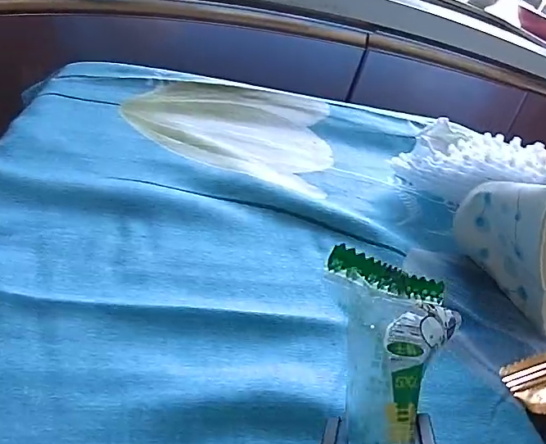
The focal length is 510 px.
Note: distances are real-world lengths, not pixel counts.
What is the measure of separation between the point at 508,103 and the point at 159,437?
0.84 meters

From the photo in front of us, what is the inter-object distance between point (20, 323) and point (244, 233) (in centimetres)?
12.4

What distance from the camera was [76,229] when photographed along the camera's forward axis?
0.24m

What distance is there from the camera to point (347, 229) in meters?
0.28

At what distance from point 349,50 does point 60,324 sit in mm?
584

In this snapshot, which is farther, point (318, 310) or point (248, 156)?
point (248, 156)

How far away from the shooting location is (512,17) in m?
1.21

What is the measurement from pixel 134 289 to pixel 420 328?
0.14 meters

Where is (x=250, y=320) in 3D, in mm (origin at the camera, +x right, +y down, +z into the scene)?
(-10, 41, 212)

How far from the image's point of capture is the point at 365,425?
10.1 cm

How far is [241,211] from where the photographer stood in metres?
0.28

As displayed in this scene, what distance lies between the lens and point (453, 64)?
2.384 ft

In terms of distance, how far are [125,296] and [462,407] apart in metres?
0.15

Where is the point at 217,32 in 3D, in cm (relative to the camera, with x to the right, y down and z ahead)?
(-7.6, -23.6, 59.7)

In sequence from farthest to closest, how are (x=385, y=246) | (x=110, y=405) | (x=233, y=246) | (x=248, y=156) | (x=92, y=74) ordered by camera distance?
(x=92, y=74), (x=248, y=156), (x=385, y=246), (x=233, y=246), (x=110, y=405)

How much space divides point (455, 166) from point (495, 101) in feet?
1.93

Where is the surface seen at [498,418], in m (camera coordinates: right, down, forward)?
(0.099, 0.086, 0.196)

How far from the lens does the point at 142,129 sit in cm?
32.9

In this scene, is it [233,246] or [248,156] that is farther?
[248,156]

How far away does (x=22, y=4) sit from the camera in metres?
0.49

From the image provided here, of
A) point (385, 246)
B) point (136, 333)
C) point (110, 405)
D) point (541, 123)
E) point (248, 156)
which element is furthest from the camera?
point (541, 123)

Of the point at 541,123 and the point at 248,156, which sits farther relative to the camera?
the point at 541,123

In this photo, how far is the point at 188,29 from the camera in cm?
58.2
